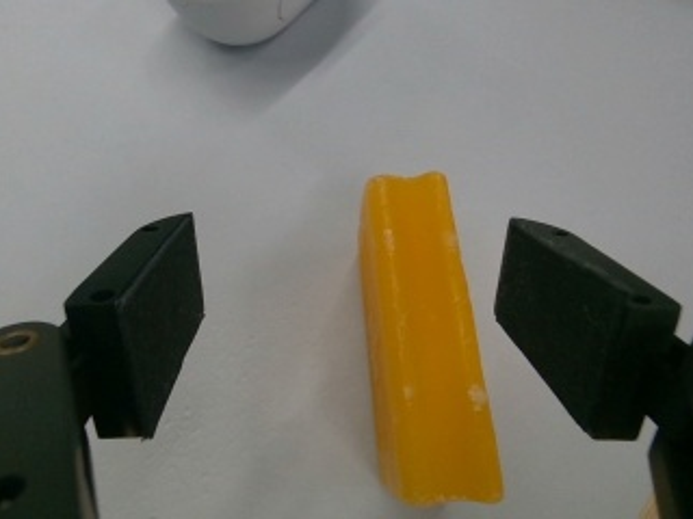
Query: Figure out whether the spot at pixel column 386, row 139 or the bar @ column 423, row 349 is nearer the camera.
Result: The bar @ column 423, row 349, it seems.
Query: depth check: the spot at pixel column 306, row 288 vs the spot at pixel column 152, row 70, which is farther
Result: Looks like the spot at pixel column 152, row 70.
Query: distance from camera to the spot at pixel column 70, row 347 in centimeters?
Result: 7.2 centimetres, roughly.
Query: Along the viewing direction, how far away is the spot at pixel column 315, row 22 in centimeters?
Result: It's about 28.8 centimetres away.
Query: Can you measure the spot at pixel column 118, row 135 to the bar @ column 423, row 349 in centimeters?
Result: Roughly 20.7 centimetres.
